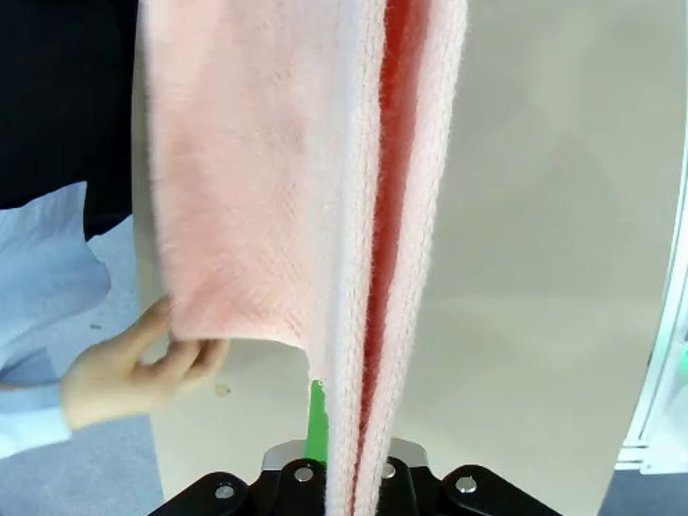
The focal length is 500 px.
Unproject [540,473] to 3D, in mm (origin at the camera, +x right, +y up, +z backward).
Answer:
(243, -265, -549)

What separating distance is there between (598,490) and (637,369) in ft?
0.58

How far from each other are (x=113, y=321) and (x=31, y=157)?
51.59 inches

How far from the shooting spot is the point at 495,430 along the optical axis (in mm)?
540

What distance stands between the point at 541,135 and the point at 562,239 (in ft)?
0.35

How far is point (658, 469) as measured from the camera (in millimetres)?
665

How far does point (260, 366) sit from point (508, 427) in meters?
0.29

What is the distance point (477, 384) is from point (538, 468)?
15.0 cm

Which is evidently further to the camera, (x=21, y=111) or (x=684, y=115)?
(x=684, y=115)

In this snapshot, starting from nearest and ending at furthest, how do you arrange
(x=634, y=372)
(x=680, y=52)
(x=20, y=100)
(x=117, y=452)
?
(x=20, y=100) < (x=680, y=52) < (x=634, y=372) < (x=117, y=452)

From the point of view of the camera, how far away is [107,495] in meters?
1.78

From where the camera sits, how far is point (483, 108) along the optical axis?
46.1 centimetres

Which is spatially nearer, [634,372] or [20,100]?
[20,100]

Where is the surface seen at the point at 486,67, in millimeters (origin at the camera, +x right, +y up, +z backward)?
(137, 186, -451)

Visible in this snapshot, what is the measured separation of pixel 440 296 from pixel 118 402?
328mm

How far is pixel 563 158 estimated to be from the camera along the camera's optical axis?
0.46 metres

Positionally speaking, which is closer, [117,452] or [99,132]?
[99,132]

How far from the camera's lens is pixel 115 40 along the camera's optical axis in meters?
0.45

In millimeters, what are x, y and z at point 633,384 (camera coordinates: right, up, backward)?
(340, -147, -510)

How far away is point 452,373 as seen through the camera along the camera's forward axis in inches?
20.79

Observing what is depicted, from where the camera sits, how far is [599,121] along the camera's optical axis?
45.0 cm

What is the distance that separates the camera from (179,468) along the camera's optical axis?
0.60 metres

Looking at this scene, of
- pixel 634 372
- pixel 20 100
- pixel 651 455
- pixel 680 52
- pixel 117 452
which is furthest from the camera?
pixel 117 452
